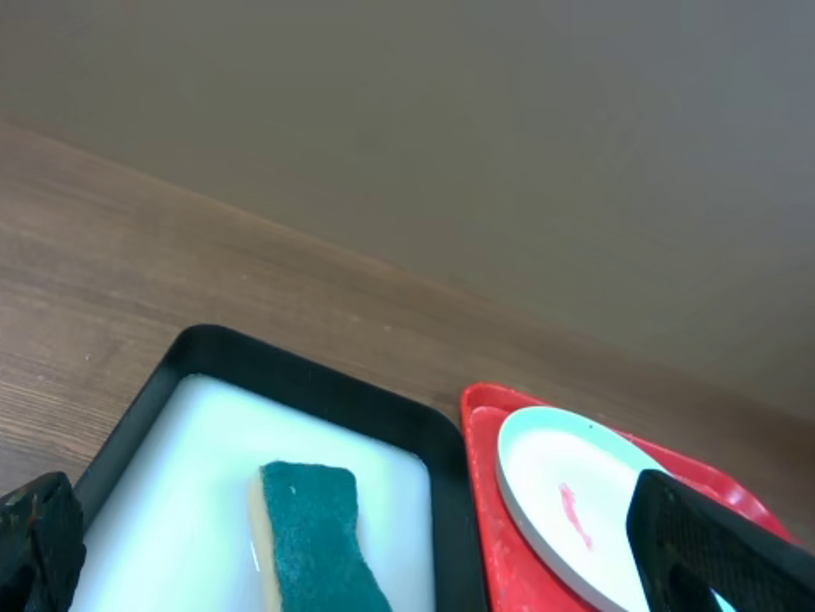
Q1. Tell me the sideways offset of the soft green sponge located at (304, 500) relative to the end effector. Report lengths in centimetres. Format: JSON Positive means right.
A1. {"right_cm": -1.9}

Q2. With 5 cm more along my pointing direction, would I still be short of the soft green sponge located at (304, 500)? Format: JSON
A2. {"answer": true}

